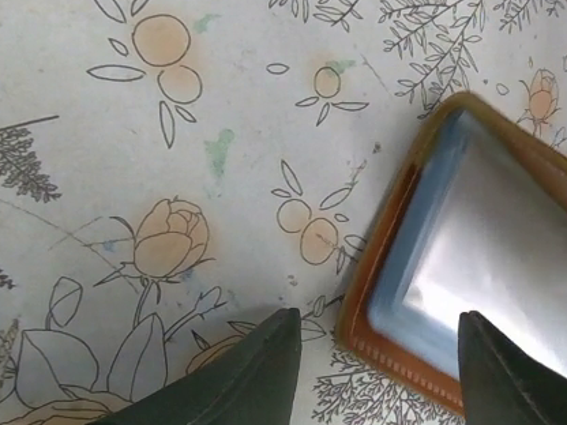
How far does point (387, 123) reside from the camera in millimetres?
167

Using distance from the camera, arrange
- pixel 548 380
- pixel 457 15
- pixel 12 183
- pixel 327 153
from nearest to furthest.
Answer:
pixel 548 380, pixel 12 183, pixel 327 153, pixel 457 15

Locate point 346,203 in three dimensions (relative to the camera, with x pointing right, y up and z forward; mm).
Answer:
(18, 2, 160)

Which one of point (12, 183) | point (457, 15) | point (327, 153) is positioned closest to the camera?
point (12, 183)

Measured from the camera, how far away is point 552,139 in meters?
0.202

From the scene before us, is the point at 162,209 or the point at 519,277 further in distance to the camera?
the point at 519,277

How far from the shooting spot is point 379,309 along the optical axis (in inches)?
6.37

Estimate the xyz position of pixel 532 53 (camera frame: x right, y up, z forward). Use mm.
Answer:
(87, 56, 196)

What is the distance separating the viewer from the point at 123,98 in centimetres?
13.4

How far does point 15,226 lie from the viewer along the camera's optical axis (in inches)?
4.90

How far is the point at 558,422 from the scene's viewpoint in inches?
2.82

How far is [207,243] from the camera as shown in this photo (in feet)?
0.467

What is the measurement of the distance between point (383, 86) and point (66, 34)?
0.264 ft

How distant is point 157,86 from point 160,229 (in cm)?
3.1

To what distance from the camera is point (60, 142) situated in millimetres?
128

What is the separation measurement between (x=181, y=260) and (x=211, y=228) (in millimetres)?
10

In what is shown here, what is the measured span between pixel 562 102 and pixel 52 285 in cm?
17.6

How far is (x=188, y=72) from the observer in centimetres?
14.0

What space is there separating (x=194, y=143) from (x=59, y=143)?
0.091 ft

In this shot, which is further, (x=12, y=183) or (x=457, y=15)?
(x=457, y=15)

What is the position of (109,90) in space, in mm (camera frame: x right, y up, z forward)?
(-35, 25, 132)
